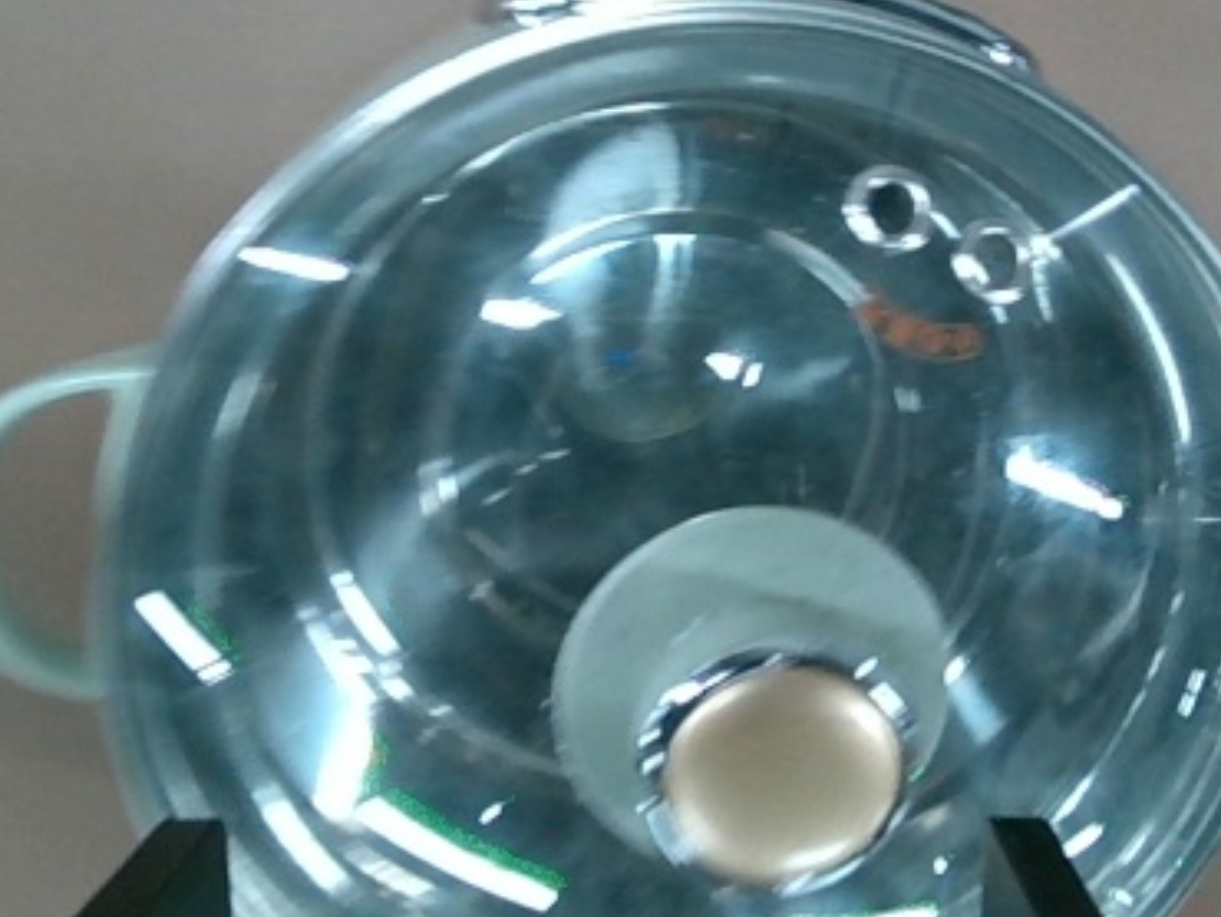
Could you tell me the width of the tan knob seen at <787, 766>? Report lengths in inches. 1.4in wide.
